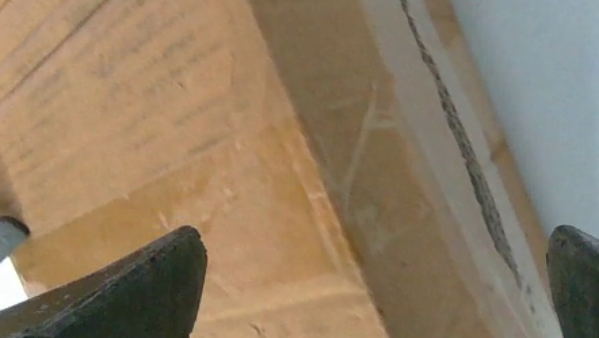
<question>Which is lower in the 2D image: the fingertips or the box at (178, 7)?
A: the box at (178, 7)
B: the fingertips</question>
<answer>B</answer>
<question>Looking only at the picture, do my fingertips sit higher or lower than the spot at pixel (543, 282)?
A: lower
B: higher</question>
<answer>B</answer>
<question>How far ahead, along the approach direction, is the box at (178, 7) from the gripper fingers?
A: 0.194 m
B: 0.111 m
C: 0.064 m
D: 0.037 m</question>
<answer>C</answer>
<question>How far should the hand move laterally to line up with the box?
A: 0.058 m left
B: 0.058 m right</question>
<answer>A</answer>
